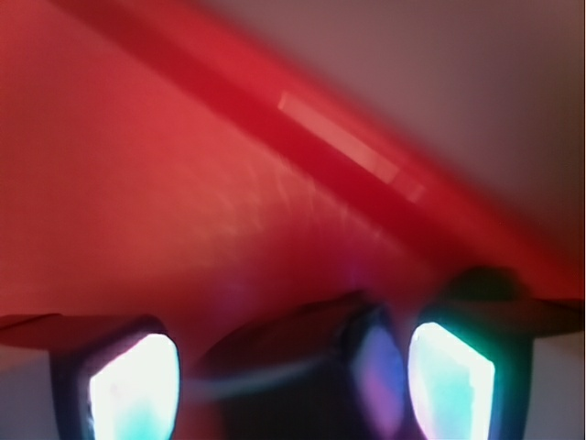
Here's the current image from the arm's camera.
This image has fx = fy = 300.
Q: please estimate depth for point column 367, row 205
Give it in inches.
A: 4
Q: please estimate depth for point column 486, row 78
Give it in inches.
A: 4
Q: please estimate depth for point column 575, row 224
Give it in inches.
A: 4
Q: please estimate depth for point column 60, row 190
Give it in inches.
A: 3
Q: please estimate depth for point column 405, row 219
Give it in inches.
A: 4
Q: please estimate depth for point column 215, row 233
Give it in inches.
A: 4
